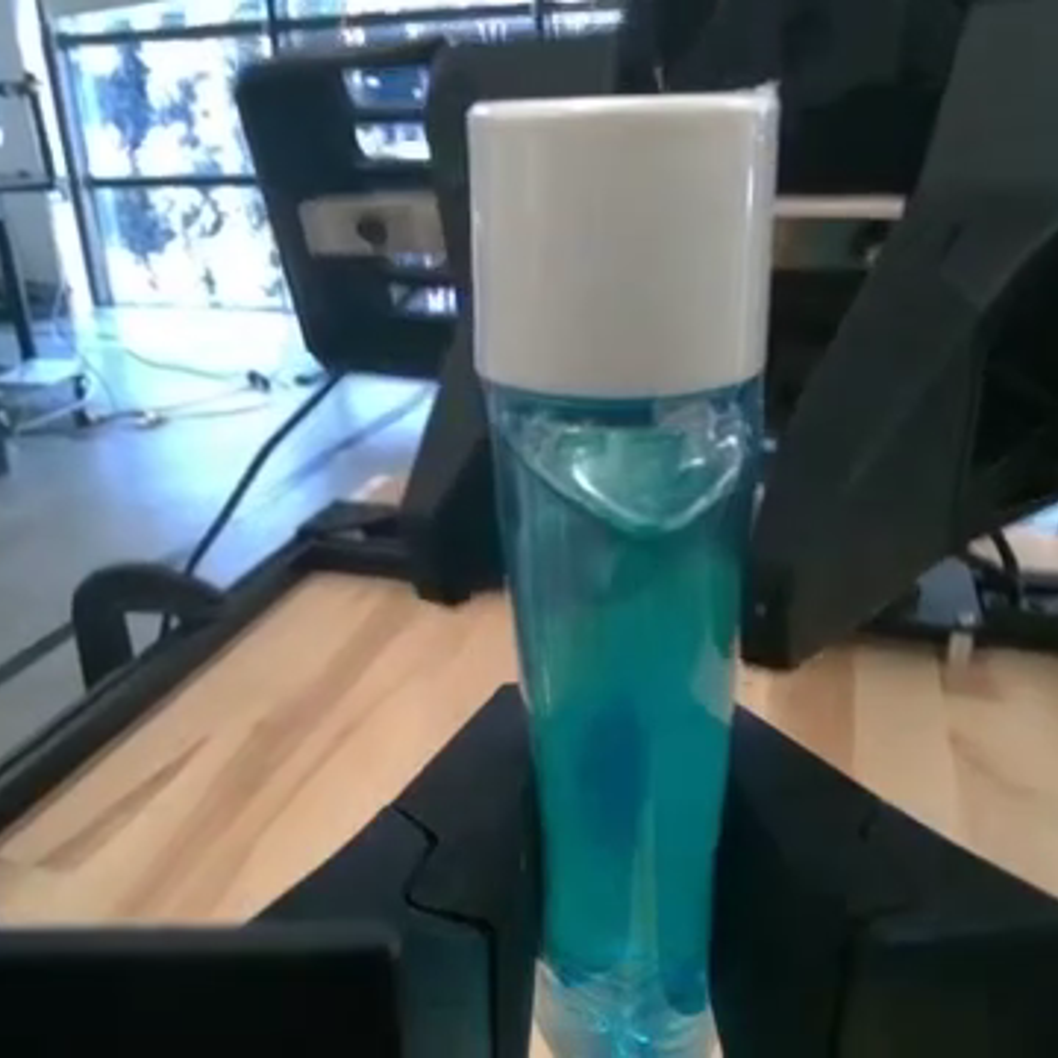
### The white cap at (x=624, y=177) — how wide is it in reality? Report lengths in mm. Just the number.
20

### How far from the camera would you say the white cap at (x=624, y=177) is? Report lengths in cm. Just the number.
6

